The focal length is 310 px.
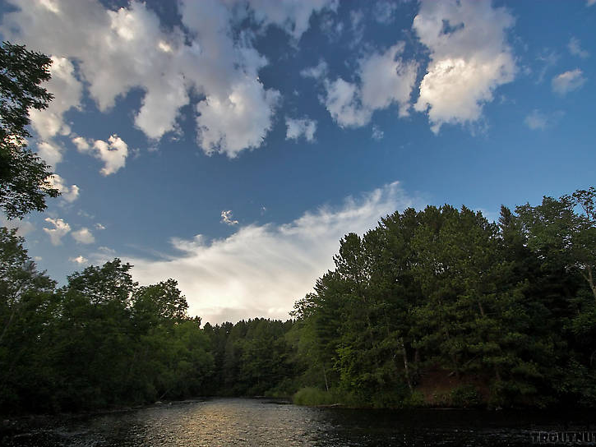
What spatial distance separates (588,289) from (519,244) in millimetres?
7533

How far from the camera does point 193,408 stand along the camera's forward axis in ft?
146

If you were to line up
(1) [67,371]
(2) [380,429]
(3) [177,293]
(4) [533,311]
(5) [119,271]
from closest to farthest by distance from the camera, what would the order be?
1. (2) [380,429]
2. (4) [533,311]
3. (1) [67,371]
4. (5) [119,271]
5. (3) [177,293]

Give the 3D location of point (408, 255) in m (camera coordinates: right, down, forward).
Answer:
(14.37, 4.10, 39.50)

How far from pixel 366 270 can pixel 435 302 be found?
9.48 meters

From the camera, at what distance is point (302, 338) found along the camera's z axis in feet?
171

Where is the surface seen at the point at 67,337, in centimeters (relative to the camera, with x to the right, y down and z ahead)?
(-2799, 1391, 3844)

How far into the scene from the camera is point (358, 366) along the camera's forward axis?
38.2 meters

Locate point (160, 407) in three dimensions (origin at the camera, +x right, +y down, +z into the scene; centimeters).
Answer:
(-2057, 2782, 4710)

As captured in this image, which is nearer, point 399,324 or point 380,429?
point 380,429

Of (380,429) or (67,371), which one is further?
(67,371)

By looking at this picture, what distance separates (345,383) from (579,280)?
2878 cm

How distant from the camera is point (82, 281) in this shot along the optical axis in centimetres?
4530

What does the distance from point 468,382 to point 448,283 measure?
11.3 meters

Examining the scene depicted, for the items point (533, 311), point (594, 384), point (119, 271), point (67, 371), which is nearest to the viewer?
point (594, 384)

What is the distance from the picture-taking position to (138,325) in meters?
50.8

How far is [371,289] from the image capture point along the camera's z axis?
3766 cm

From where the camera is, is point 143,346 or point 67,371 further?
point 143,346

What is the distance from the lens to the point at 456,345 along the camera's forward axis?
2954cm

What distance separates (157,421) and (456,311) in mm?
30930

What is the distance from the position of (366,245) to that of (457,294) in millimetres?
12627

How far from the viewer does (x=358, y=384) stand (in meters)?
37.6

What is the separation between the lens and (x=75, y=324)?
40427 millimetres
